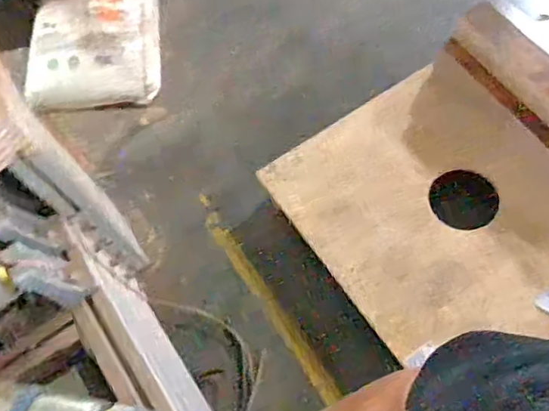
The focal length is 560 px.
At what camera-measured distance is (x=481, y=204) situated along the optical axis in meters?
1.47

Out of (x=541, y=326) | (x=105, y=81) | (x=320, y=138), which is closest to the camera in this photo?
(x=541, y=326)

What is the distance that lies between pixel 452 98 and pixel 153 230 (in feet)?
3.13

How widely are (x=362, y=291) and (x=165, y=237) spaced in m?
0.66

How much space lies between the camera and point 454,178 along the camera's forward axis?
149.8 centimetres

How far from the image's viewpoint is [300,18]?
6.260 ft

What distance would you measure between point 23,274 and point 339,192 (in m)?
1.00

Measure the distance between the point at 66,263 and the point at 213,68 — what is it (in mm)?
1373

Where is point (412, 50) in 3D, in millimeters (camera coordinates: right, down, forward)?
(439, -489, 1687)

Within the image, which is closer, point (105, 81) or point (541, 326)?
point (541, 326)

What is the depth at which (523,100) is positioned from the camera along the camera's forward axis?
1.44 meters

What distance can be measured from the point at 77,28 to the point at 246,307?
40.87 inches

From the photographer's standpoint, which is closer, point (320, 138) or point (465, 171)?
point (465, 171)

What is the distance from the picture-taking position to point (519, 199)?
143.6 centimetres

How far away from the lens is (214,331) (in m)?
1.50

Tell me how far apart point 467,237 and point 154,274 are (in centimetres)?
86.5

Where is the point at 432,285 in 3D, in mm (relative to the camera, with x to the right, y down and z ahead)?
(430, 213, 1447)

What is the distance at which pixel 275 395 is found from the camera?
1454 millimetres

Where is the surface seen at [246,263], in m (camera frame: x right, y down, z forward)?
(-0.067, 0.159, 1.575)

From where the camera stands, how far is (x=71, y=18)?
6.342 ft

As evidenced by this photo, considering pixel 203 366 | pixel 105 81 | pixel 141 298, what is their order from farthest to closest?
pixel 105 81
pixel 203 366
pixel 141 298

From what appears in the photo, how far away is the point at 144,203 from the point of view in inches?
68.34

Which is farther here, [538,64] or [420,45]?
[420,45]
